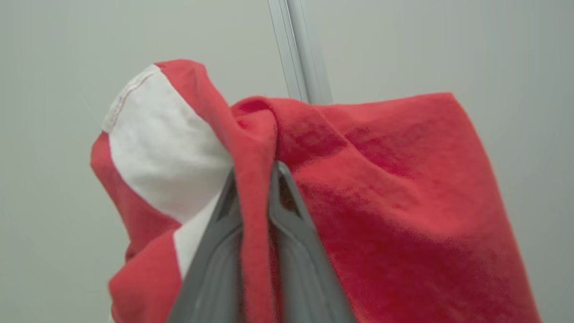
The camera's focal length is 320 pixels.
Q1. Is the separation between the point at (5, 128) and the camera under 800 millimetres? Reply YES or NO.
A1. YES.

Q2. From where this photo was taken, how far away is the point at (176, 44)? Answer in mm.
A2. About 478 millimetres.

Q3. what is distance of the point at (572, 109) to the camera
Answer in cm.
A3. About 63.7 centimetres.

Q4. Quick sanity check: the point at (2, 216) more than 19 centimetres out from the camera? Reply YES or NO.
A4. YES.

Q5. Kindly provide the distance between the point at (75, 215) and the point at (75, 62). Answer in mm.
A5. About 221 millimetres.

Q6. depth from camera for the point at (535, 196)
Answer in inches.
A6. About 24.1 inches.

